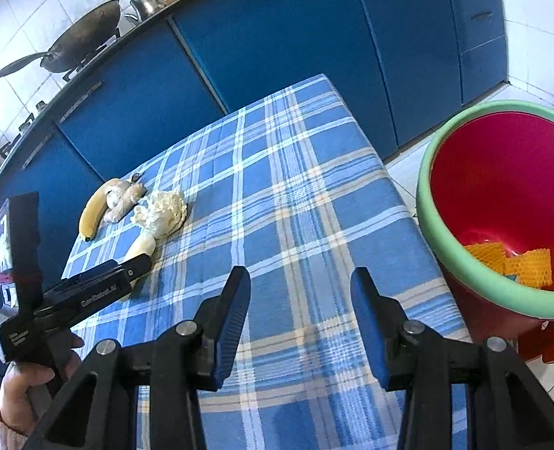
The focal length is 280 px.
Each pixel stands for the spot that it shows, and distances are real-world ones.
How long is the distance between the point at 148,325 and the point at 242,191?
0.174 meters

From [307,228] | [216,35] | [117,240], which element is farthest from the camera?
[216,35]

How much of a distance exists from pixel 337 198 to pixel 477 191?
0.239m

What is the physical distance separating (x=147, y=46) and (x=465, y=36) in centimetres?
105.7

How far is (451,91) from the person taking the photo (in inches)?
33.18

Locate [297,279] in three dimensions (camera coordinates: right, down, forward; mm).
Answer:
(15, 41, 208)

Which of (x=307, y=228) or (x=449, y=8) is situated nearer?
(x=307, y=228)

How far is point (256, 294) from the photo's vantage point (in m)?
0.216

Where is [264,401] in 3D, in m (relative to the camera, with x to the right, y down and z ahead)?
(-0.011, 0.116, 0.160)

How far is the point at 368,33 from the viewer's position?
625 mm

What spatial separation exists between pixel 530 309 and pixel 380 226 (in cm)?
13.2

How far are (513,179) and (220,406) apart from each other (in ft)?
1.371

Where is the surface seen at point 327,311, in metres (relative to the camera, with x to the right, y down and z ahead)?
(0.033, 0.058, 0.182)

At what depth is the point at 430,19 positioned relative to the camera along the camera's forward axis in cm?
62.7

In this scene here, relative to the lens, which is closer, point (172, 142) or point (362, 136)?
point (362, 136)

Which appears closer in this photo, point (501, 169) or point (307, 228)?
point (307, 228)

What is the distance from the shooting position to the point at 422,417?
0.046 meters

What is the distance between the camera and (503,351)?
57 mm

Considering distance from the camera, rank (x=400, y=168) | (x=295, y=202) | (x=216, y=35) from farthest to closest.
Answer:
(x=400, y=168)
(x=216, y=35)
(x=295, y=202)

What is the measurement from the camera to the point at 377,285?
0.578ft

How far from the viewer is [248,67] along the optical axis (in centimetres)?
60.8

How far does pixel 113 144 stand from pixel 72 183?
0.174 metres

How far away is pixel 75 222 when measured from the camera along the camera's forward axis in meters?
0.699
